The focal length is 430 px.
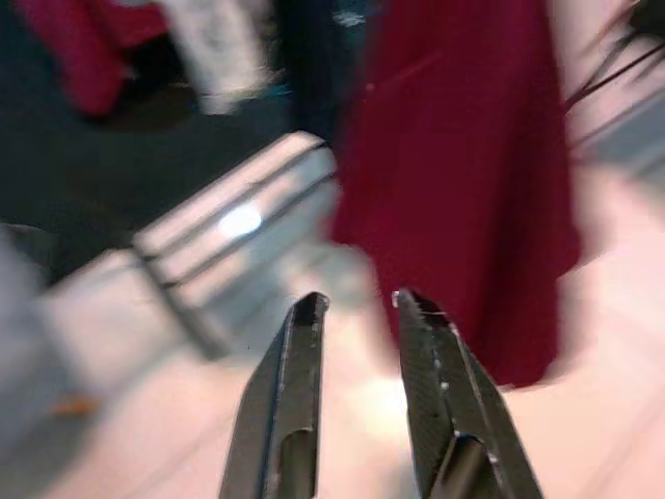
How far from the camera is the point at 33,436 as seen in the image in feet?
2.809

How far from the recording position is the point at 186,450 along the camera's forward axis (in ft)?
2.671

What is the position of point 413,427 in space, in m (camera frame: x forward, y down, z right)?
(0.081, 0.035, 0.015)

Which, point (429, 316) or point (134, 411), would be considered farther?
point (134, 411)

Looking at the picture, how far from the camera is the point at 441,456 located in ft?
0.230

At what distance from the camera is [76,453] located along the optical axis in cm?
83.3

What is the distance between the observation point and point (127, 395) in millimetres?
876

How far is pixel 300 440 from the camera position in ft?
0.230

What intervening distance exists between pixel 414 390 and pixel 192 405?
0.878 m

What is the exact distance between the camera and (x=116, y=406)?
867mm

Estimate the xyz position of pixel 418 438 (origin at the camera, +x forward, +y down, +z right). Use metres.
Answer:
(0.079, 0.036, 0.015)

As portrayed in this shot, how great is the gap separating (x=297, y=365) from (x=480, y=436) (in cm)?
3.4

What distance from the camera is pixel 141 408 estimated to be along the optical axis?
861 mm

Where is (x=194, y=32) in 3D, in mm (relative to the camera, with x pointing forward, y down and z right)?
(564, -290, -190)

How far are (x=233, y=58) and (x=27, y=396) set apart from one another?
0.698 meters

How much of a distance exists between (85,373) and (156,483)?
0.959ft

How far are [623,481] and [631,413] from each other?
0.124 metres

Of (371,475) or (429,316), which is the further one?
(371,475)

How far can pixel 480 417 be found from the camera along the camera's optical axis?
0.227 feet

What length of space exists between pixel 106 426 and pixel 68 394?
122mm
